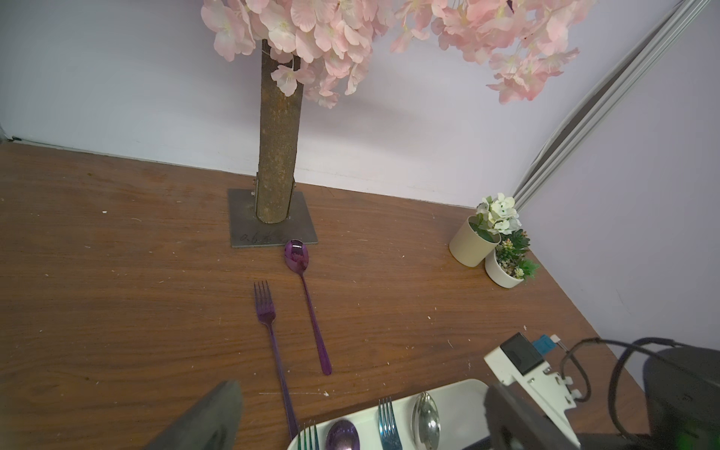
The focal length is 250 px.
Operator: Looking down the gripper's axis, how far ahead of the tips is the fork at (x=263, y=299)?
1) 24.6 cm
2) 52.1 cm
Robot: 1)
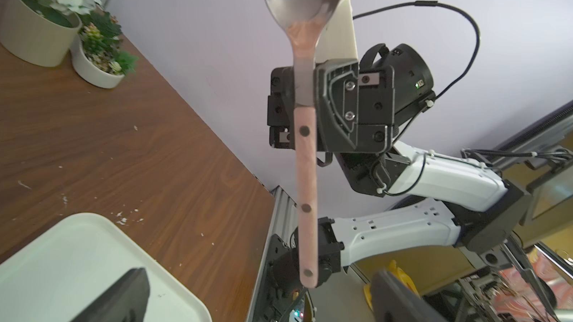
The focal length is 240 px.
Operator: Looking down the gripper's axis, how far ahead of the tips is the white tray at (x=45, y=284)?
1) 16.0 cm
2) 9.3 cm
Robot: 2)
